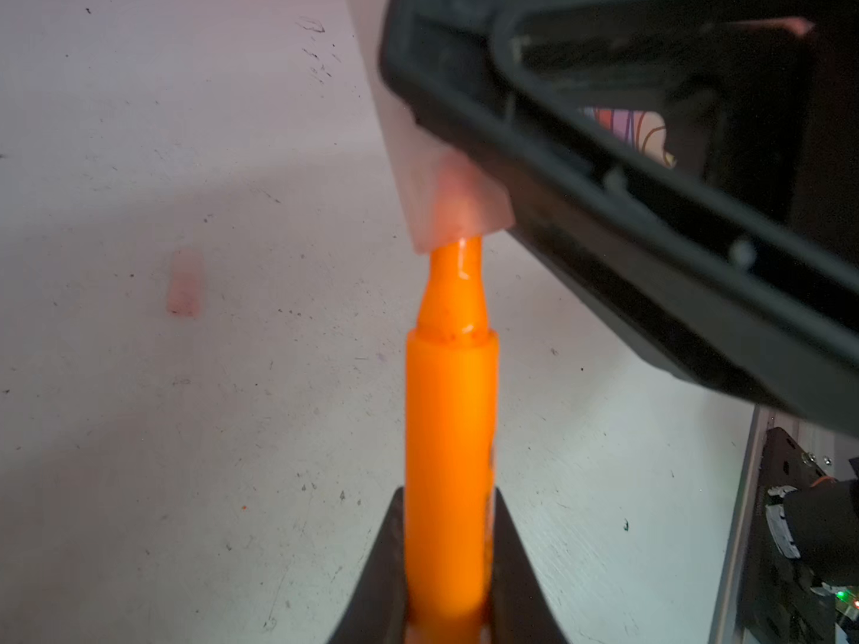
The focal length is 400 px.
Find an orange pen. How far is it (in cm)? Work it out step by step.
Pixel: (464, 551)
Edge pixels: (405, 442), (492, 443)
Apparent size = √((492 − 405)² + (443 − 442)²) = 87 px
Actual size ≈ 1.3 cm
Distance = focal length × actual size / apparent size = 400 × 1.3 / 87 = 6.0 cm
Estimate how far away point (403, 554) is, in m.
0.075
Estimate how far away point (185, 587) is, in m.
0.168
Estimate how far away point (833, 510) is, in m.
0.286
